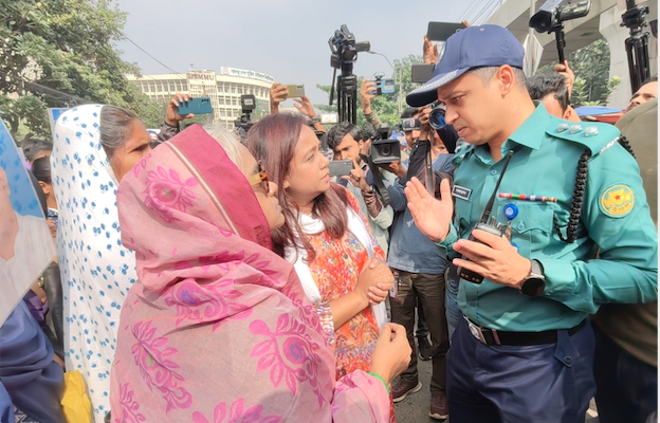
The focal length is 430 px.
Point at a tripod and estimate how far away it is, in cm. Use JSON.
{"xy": [346, 93], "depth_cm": 344.7}
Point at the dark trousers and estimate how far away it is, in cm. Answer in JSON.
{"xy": [433, 319], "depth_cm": 269.2}
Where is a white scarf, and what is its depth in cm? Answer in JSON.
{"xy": [305, 269], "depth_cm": 175.1}
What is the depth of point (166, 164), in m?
1.241
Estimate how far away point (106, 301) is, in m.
1.793
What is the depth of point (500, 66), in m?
1.634
